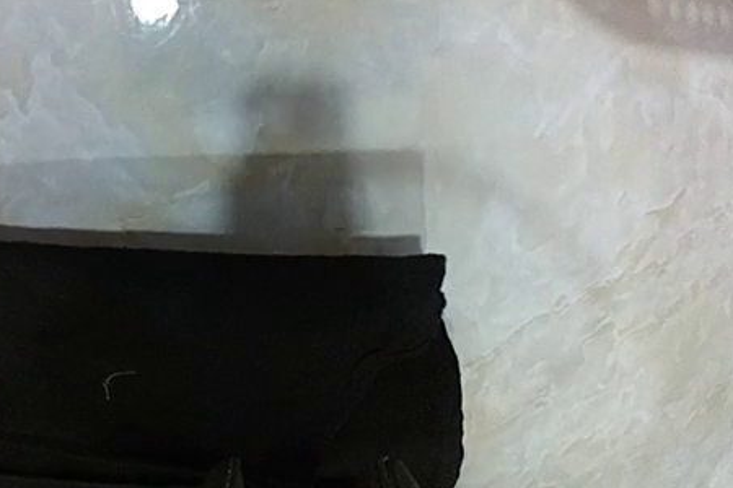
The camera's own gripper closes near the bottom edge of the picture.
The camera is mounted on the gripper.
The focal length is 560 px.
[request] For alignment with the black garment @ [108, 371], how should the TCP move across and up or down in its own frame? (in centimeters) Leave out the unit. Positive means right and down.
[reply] (-7.0, 4.6)
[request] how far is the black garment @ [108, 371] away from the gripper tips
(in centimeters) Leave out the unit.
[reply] 11.5
